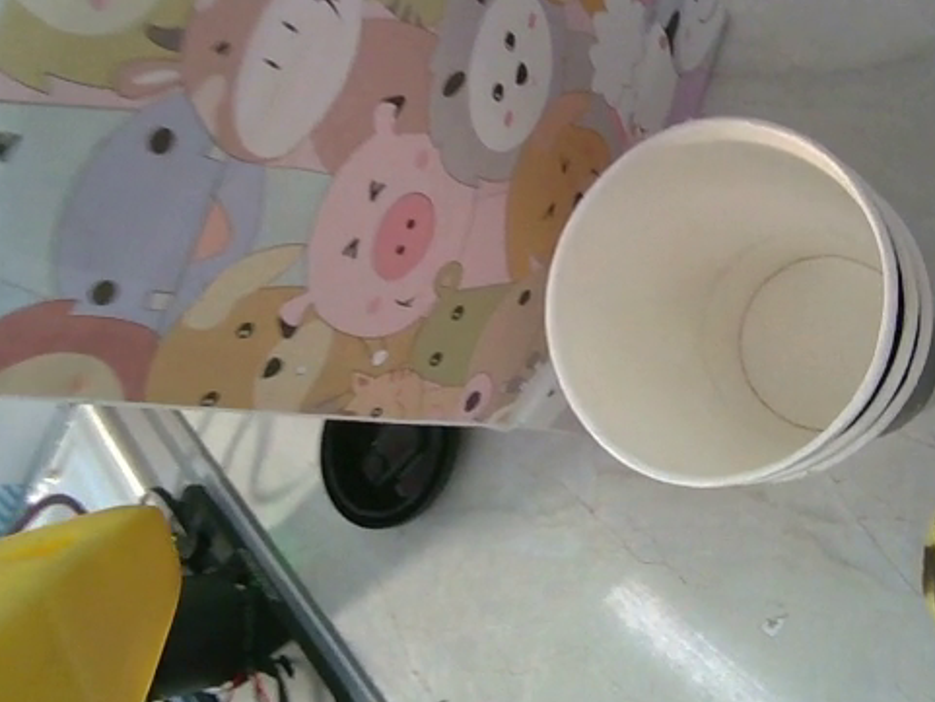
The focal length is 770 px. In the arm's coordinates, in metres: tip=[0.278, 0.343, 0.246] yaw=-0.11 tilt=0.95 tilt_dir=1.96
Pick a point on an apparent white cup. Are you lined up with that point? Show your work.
Apparent white cup: pixel (724, 310)
Going straight down, the gripper lands at: (906, 524)
Offset right in the image ≈ -0.046 m
Offset up in the image ≈ 0.077 m
Image right, in the arm's axes = (cos(yaw), sin(yaw)) = (cos(-0.11), sin(-0.11)) = (0.994, -0.110)
Image up, in the arm's axes = (-sin(yaw), cos(yaw)) = (0.110, 0.994)
Move = offset right * image right + offset up * image up = -0.046 * (0.994, -0.110) + 0.077 * (0.110, 0.994) = (-0.037, 0.082) m
New position = tip + move = (0.278, 0.343) + (-0.037, 0.082) = (0.241, 0.425) m
Distance to move = sqrt((-0.037)^2 + 0.082^2) = 0.090 m
Lined up (within 0.02 m)? 0.090 >= 0.02, so no
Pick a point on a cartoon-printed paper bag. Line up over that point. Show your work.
Cartoon-printed paper bag: pixel (286, 96)
Going straight down, the gripper lands at: (906, 524)
Offset right in the image ≈ -0.084 m
Offset up in the image ≈ 0.099 m
Image right, in the arm's axes = (cos(yaw), sin(yaw)) = (cos(-0.11), sin(-0.11)) = (0.994, -0.110)
Image up, in the arm's axes = (-sin(yaw), cos(yaw)) = (0.110, 0.994)
Move = offset right * image right + offset up * image up = -0.084 * (0.994, -0.110) + 0.099 * (0.110, 0.994) = (-0.073, 0.108) m
New position = tip + move = (0.278, 0.343) + (-0.073, 0.108) = (0.205, 0.451) m
Distance to move = sqrt((-0.073)^2 + 0.108^2) = 0.130 m
Lined up to begin with (within 0.02 m)? 0.130 >= 0.02, so no
